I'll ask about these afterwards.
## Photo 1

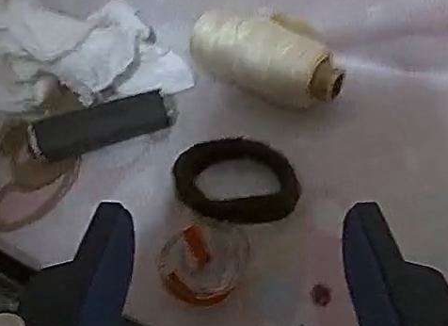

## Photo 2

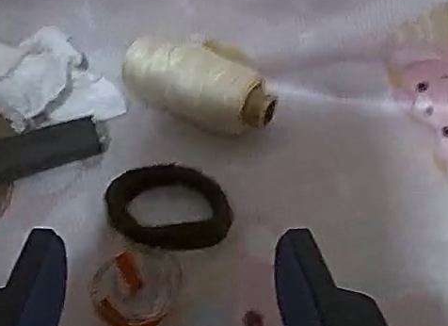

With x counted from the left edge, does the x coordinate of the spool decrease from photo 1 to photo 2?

yes

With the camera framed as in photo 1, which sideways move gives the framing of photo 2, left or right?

right

